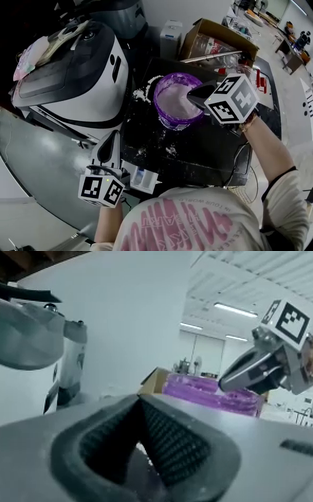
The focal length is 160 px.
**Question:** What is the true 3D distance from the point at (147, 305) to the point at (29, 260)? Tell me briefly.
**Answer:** approx 1.23 m

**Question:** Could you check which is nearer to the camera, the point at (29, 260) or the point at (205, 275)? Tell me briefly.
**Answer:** The point at (29, 260), it seems.

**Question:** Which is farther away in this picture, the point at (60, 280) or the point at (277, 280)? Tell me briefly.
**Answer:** The point at (277, 280).

